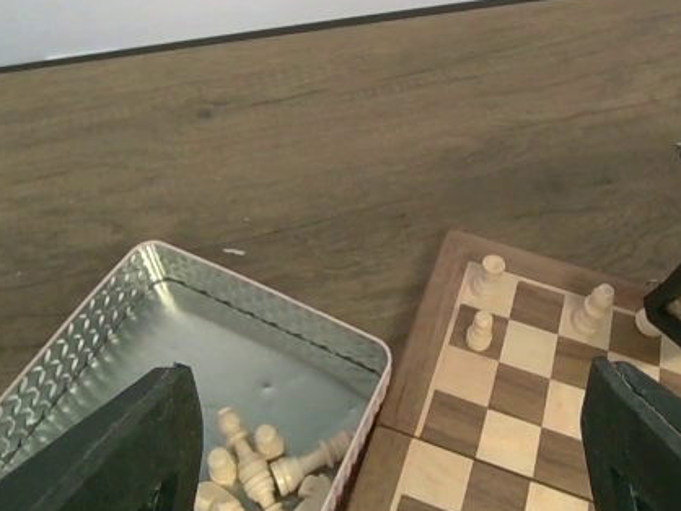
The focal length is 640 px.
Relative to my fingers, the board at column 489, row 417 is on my right.
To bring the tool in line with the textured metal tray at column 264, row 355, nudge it left.
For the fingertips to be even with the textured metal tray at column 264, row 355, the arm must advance 23.5 centimeters.
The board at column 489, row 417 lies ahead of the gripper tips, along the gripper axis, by 18.9 centimeters.
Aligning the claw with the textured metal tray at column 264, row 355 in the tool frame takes 7.7 centimeters to the left and 19.6 centimeters down.
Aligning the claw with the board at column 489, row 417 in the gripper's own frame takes 5.4 centimeters to the right and 20.0 centimeters down.
